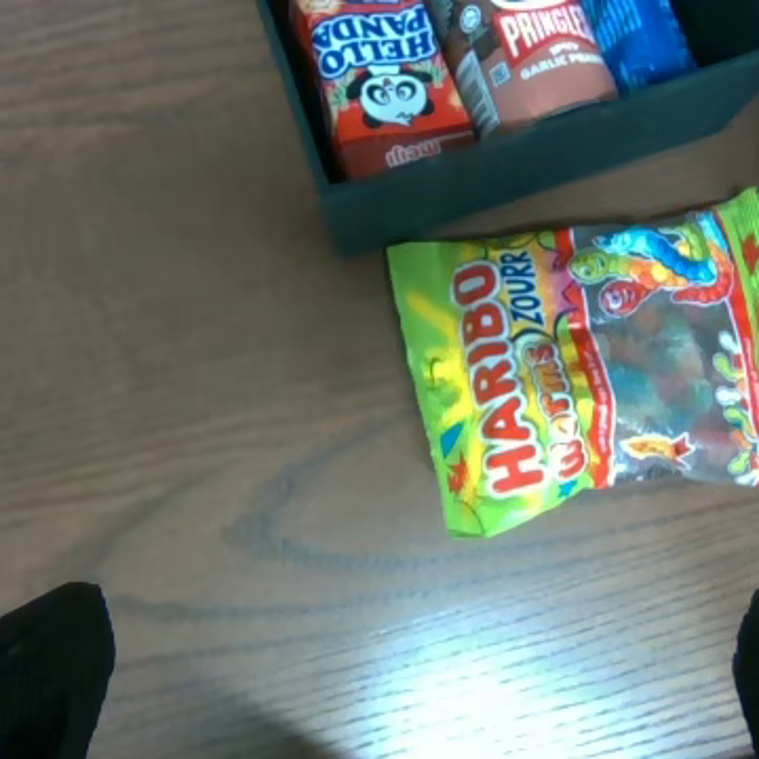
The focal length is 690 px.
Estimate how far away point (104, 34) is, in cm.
35.8
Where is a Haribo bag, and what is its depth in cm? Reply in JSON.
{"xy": [608, 367], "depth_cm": 29.8}
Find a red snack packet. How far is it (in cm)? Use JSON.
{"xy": [397, 117], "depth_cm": 29.7}
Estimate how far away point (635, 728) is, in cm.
31.4
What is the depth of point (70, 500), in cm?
32.9
